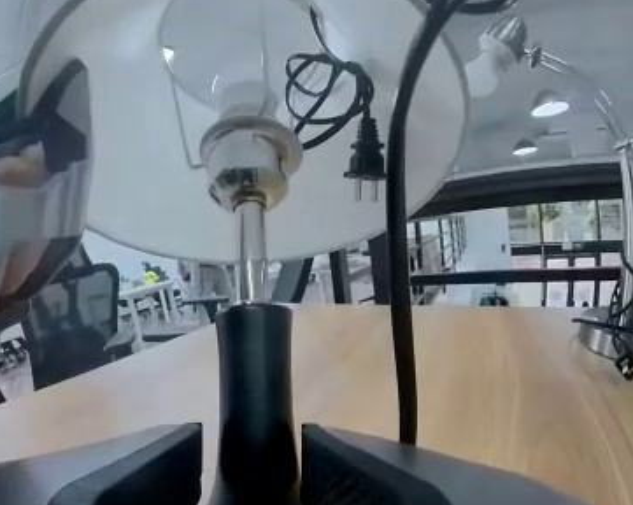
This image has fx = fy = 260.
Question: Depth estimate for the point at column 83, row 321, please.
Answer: 82.7cm

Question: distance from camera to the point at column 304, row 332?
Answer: 50.6cm

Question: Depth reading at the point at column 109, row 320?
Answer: 89.4cm

